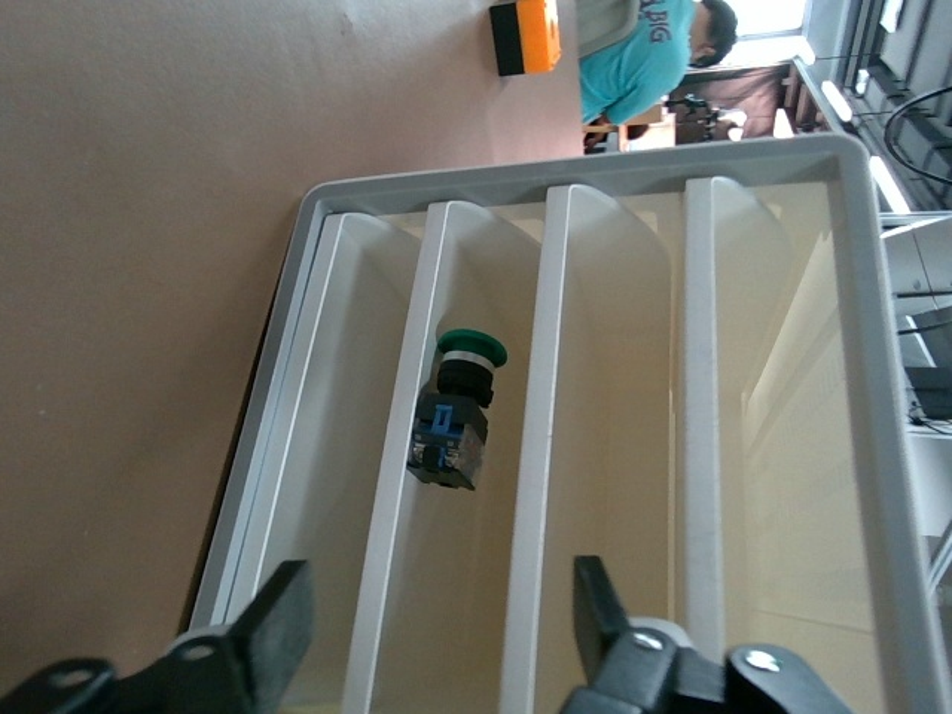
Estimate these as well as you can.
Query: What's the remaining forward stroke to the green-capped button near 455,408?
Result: Roughly 11.9 cm ahead of the tips.
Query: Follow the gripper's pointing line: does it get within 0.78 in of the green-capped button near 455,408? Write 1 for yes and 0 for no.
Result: 0
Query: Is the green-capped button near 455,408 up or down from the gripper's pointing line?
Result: Move up.
